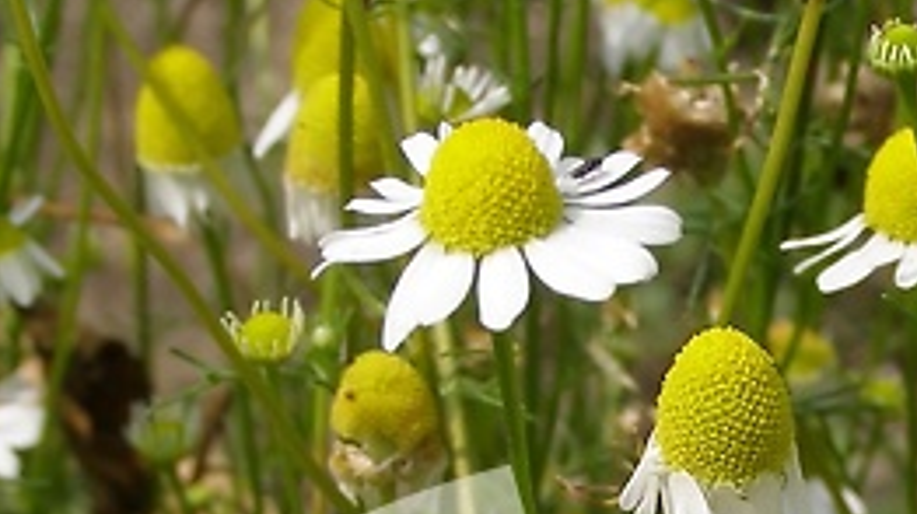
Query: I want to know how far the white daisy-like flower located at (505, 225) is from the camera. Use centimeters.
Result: 24.7
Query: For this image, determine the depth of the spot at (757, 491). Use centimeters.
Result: 22.8
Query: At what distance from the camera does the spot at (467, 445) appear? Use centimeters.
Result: 31.1
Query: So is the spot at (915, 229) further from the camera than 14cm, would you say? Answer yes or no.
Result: yes
